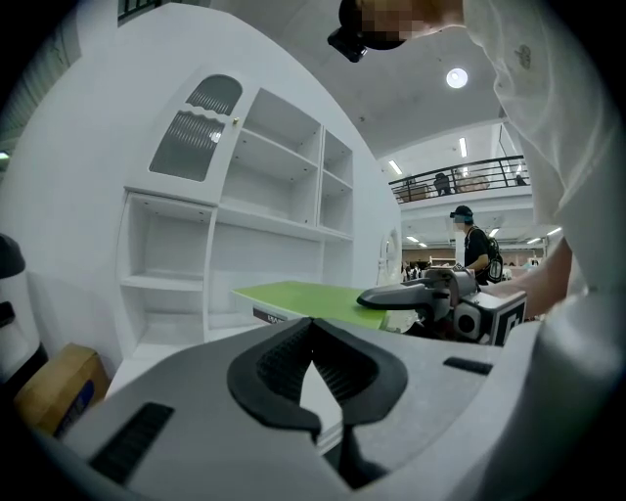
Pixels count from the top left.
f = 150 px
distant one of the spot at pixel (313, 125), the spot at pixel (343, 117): the spot at pixel (343, 117)
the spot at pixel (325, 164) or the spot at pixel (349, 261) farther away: the spot at pixel (325, 164)
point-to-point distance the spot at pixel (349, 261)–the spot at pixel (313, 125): 82.6 centimetres
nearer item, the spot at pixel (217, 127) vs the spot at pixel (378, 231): the spot at pixel (217, 127)
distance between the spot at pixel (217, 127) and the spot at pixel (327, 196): 73.8 centimetres
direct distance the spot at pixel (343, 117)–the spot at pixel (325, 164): 86.8 centimetres
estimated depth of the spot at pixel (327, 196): 97.0 centimetres
